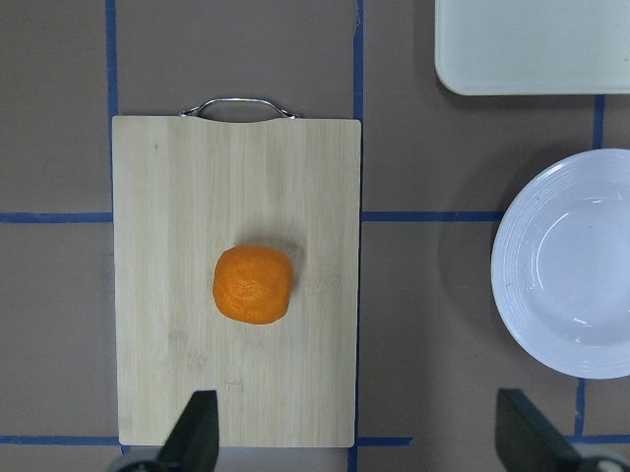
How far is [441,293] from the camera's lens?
47.0 centimetres

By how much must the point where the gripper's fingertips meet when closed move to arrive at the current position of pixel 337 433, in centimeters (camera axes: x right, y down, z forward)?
(0.8, 14.5, 31.2)

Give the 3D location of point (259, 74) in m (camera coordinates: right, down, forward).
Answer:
(-0.057, -0.161, 0.448)

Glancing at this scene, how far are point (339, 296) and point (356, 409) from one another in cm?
12.4

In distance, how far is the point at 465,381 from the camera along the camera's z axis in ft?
1.569

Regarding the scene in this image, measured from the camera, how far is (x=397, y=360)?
0.475 m

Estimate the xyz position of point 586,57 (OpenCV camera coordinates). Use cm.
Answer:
(26.3, -17.7, 44.6)

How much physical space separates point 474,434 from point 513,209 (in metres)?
0.241

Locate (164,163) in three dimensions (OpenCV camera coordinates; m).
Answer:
(-0.149, -0.073, 0.447)

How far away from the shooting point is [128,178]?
0.448 metres

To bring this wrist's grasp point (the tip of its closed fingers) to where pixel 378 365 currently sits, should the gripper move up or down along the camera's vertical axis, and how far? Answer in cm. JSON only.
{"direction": "down", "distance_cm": 7.5}

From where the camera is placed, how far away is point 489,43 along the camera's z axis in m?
0.443

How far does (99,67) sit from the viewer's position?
0.447 metres

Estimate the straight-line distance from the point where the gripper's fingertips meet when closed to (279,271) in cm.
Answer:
24.1

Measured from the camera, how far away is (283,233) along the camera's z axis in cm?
45.3

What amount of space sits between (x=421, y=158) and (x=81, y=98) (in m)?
0.342

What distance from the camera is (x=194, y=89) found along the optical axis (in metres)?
0.449

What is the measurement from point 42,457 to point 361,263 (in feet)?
1.304

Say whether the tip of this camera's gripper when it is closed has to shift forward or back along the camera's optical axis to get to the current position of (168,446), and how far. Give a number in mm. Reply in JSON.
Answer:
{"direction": "back", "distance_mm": 46}

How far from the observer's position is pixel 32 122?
45.2 centimetres

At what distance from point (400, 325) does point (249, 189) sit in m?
0.207

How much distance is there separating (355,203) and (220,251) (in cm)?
14.3
